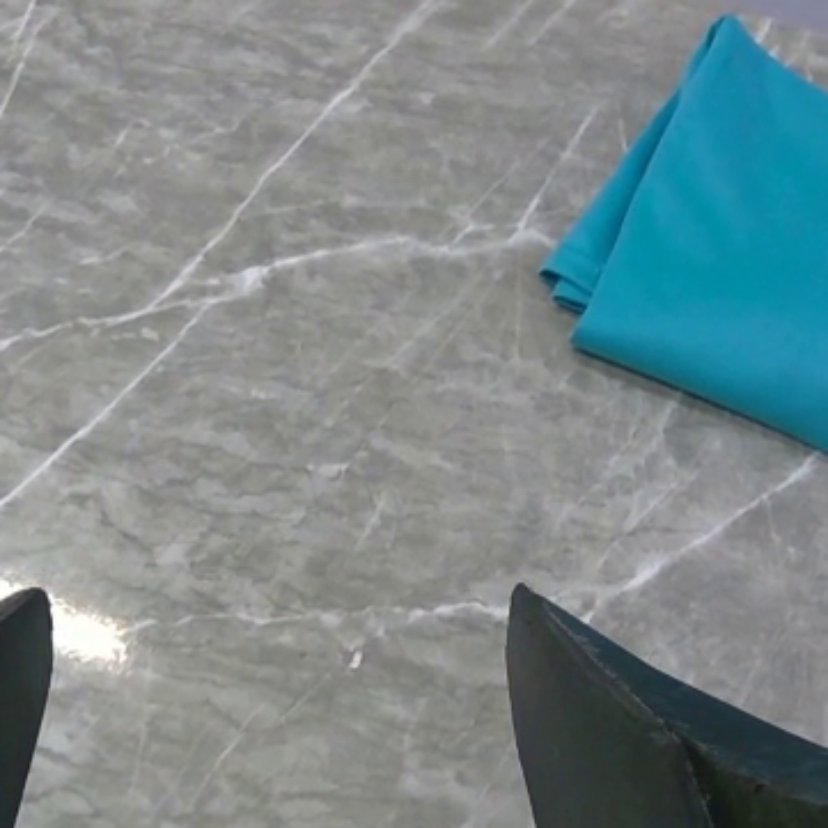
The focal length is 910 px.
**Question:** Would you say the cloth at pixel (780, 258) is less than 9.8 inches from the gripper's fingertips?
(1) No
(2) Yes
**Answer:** (1) No

